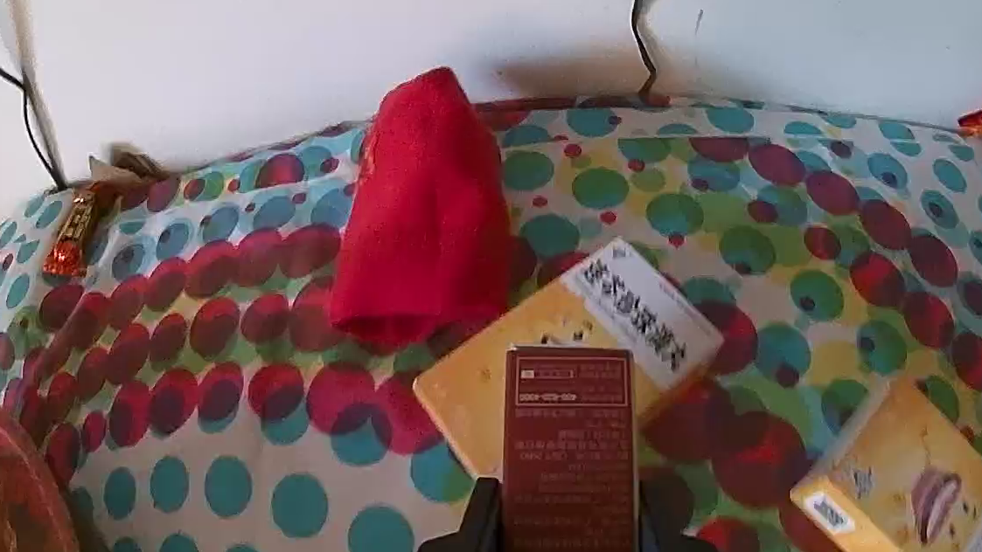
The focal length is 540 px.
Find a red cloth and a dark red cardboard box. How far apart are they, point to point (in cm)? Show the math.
Red cloth: at (422, 261), depth ≈ 17.0 cm
Dark red cardboard box: at (567, 403), depth ≈ 11.0 cm
Gap across the image ≈ 6.2 cm
Depth gap = 17.0 − 11.0 = 6.0 cm
Total distance = √(gap across the image² + depth gap²) = √(6.2² + 6.0²) = 8.6 cm
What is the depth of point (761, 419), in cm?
18.1
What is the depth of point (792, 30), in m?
0.206
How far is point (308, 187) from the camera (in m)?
0.234
